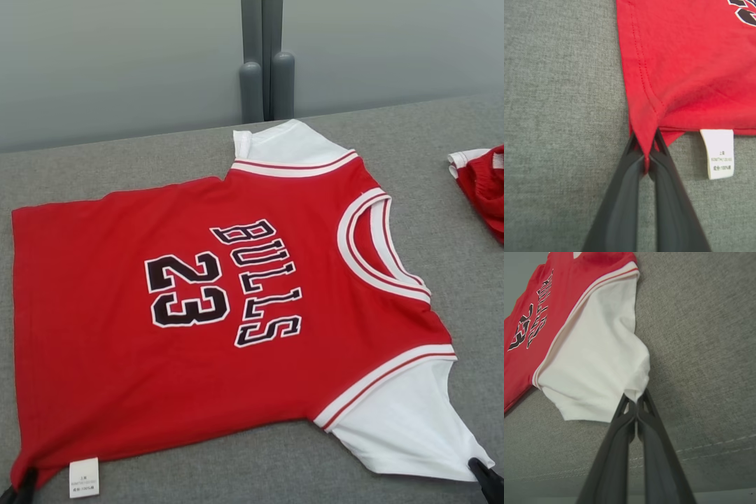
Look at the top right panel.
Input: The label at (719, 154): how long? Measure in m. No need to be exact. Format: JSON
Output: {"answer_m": 0.03}
